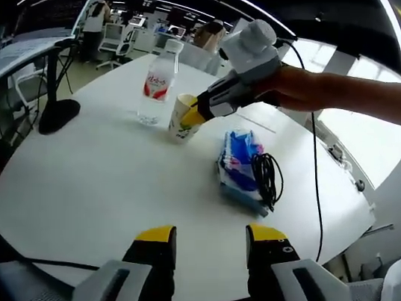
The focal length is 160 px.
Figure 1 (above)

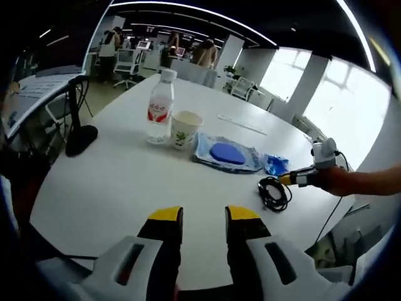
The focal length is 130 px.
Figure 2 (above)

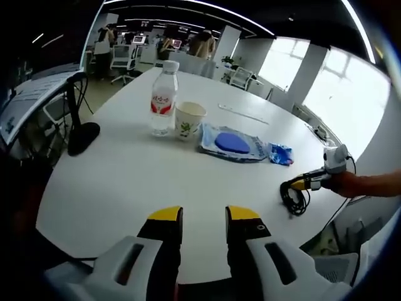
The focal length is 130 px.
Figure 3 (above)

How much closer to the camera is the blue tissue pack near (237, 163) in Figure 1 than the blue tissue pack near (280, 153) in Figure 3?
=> 0.118 metres.
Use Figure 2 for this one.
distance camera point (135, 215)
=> 0.170 metres.
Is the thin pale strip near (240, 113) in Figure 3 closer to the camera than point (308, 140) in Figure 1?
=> Yes.
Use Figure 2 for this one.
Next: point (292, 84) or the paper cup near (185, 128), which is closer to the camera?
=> The paper cup near (185, 128).
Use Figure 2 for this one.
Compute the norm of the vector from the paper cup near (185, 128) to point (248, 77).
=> 5.406 metres.
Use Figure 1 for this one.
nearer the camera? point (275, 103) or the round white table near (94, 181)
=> The round white table near (94, 181).
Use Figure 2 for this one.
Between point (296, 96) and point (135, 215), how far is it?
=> 3.595 metres.
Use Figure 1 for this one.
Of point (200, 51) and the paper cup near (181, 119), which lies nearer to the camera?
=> The paper cup near (181, 119).
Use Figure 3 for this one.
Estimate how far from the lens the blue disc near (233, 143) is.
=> 0.364 metres.
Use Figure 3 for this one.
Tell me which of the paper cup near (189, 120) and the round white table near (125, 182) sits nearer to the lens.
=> The round white table.
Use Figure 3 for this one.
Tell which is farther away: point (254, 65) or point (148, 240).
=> Point (254, 65).
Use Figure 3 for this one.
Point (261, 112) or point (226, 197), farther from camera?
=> Point (261, 112).
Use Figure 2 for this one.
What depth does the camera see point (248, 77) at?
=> 4.510 metres.
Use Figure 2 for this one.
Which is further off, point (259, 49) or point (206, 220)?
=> Point (259, 49).
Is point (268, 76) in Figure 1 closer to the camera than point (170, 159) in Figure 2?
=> Yes.
